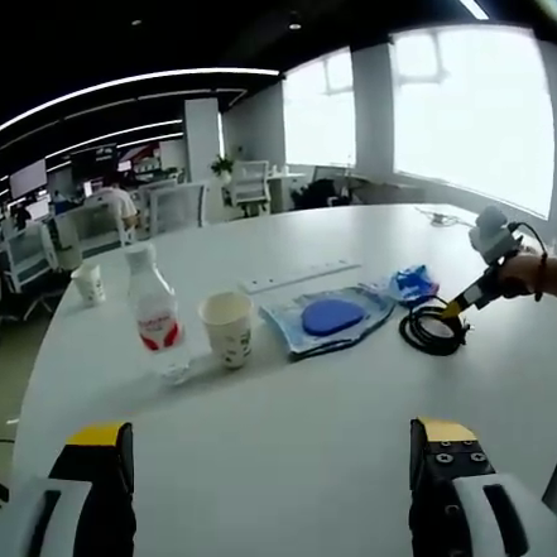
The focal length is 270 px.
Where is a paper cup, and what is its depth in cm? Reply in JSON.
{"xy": [227, 326], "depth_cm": 30.1}
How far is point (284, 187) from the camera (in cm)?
305.3
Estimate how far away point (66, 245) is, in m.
3.966
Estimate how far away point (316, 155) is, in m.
3.436
